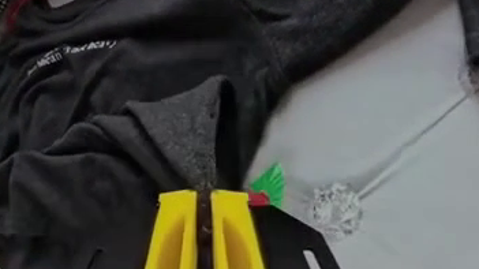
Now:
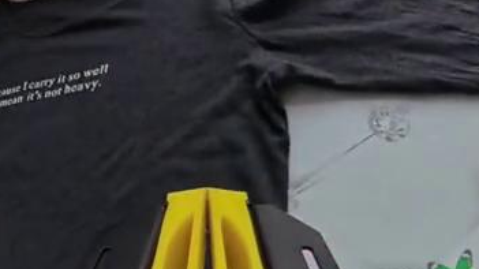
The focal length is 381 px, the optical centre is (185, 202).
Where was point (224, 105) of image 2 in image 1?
[259, 86]
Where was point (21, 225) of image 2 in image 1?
[72, 251]
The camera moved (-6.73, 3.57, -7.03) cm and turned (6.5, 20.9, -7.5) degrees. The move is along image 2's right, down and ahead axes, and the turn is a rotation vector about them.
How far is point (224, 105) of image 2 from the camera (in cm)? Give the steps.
Same point in image 1: (259, 86)
Lens distortion: small
With the camera's turn undone = (259, 86) rotated by (-6.5, -20.9, 7.5) degrees = (130, 134)
Shift in x = 130 − 224 = -94 px
Pixels from centre = 130 − 185 = -55 px
Depth = (focal length × move right − pixels from centre × move ahead) ÷ shift = (381 × (-6.73) − (-55) × (-7.03)) ÷ (-94) = (-2564.13 − 386.65) ÷ (-94) = -2950.78 ÷ (-94) = 31.4 cm
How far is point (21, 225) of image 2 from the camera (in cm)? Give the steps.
Same point in image 1: (72, 251)
Lens distortion: too large to triangulate
Depth by eye ≈ 34.3 cm
